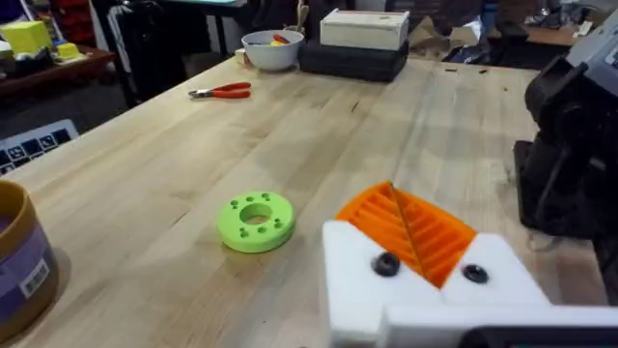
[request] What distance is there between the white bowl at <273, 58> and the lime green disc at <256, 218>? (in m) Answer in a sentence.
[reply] As the crow flies, the white bowl at <273, 58> to the lime green disc at <256, 218> is 0.530 m.
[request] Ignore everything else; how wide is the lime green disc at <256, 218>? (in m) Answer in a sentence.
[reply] The true width of the lime green disc at <256, 218> is 0.085 m.
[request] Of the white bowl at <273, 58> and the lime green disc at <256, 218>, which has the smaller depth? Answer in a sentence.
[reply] Of the white bowl at <273, 58> and the lime green disc at <256, 218>, the camera is closer to the lime green disc.
